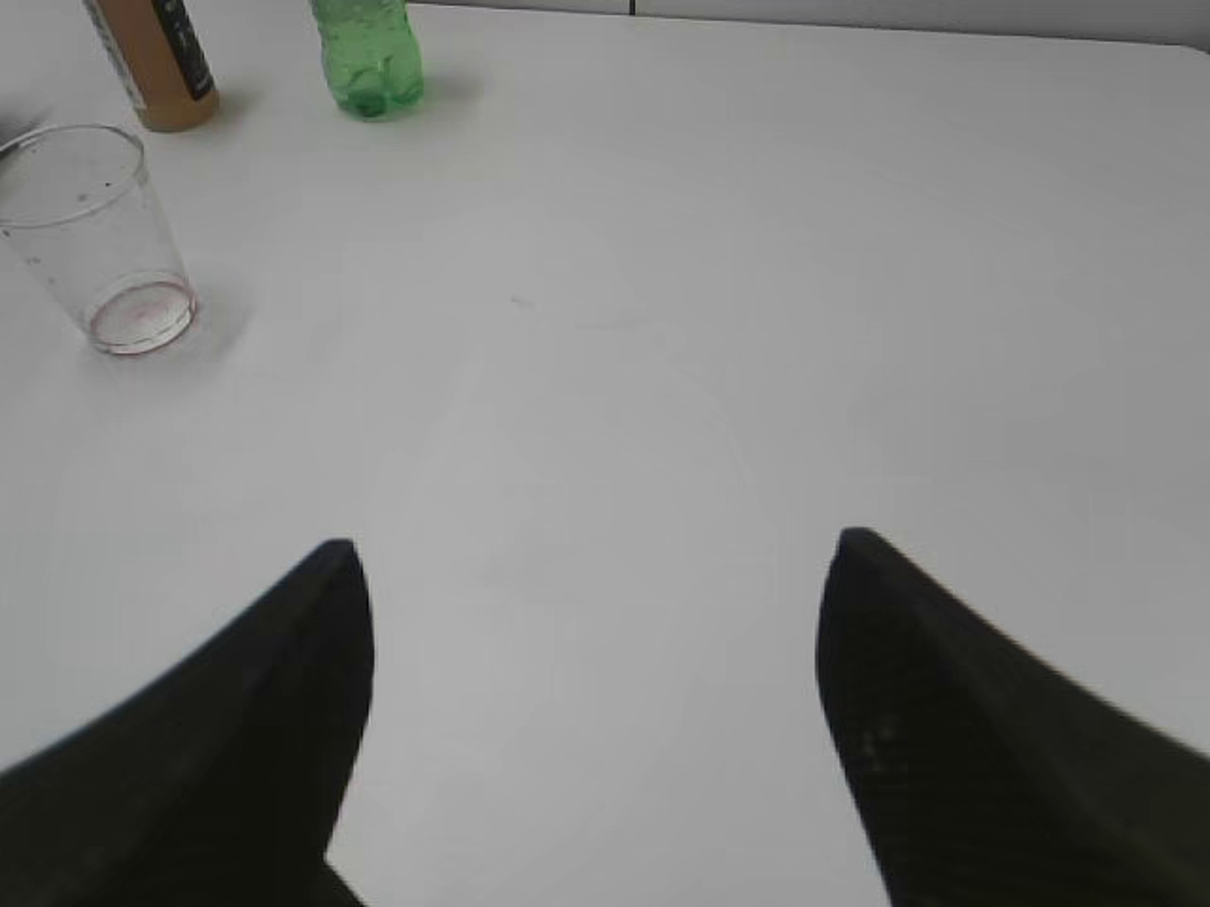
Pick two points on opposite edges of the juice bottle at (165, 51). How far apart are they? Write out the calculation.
True span ≈ 5.1 cm
Endpoints: (117, 74), (198, 36)
Apparent span = √((198 - 117)² + (74 - 36)²) = 89 px
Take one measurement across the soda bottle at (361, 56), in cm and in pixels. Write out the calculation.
True span ≈ 5.7 cm
Endpoints: (324, 64), (418, 45)
Apparent span = √((418 - 324)² + (64 - 45)²) = 96 px
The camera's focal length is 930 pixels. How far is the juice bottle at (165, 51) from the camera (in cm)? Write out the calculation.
Distance from the camera = focal length × true span / apparent span = 930 × 5.1 / 89 = 53.3 cm
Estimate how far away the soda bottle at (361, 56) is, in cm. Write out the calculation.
Distance from the camera = focal length × true span / apparent span = 930 × 5.7 / 96 = 55.2 cm
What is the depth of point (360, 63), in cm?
55.3
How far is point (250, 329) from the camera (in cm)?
46.7
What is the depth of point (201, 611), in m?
0.36
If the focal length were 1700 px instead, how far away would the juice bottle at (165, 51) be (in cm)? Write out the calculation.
Distance from the camera = focal length × true span / apparent span = 1700 × 5.1 / 89 = 97.4 cm
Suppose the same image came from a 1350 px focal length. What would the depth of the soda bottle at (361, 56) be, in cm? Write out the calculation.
Distance from the camera = focal length × true span / apparent span = 1350 × 5.7 / 96 = 80.2 cm
